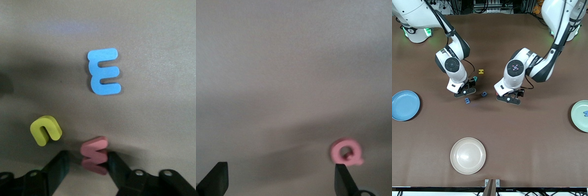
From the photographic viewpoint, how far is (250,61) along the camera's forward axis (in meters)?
0.203

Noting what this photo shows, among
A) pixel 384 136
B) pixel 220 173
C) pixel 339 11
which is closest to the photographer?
pixel 220 173

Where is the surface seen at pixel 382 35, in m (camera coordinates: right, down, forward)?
(0.091, -0.063, 0.196)

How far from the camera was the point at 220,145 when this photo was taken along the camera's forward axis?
0.222 metres

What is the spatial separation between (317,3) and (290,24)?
1.33 inches

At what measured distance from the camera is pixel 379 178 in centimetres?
22.7

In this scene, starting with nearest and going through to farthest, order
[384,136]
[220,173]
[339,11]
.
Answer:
[220,173] < [339,11] < [384,136]

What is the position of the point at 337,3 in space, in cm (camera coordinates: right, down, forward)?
(4.3, -9.4, 19.1)

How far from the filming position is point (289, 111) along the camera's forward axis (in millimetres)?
213

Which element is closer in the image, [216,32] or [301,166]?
[216,32]

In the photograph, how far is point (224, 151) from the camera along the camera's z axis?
223 millimetres

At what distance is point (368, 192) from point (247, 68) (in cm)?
15.9

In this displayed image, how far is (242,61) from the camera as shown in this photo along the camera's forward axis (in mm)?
203

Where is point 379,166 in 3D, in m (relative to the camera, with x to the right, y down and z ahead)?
(0.101, 0.081, 0.224)

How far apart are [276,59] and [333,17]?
72 millimetres

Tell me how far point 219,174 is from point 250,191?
0.386 feet

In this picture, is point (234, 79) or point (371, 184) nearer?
point (234, 79)

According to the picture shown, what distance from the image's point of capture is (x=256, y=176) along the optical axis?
229 millimetres

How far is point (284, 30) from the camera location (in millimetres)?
196

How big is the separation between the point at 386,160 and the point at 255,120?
159mm

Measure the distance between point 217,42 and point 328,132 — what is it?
6.07 inches

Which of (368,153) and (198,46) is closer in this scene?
(198,46)

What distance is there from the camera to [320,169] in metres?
0.226
